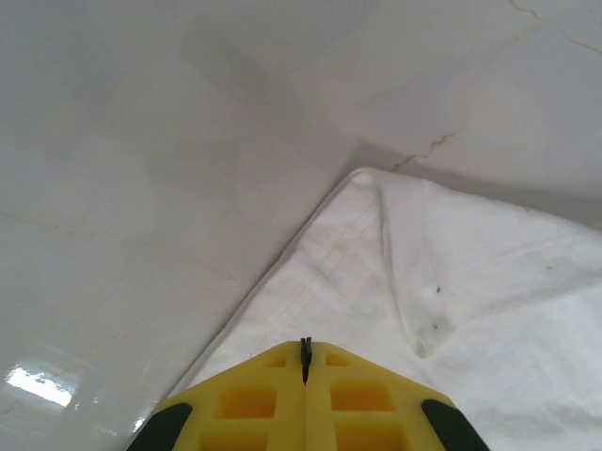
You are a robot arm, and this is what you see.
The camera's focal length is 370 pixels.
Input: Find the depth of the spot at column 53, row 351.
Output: 13.0 cm
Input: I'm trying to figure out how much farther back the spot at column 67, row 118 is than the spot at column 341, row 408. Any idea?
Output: 5.0 cm
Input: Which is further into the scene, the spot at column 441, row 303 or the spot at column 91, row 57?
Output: The spot at column 441, row 303
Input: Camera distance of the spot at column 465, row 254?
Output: 17.1 cm
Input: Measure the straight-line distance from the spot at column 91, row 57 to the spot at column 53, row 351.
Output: 10.3 cm
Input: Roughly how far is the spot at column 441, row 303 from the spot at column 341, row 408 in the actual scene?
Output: 11.4 cm
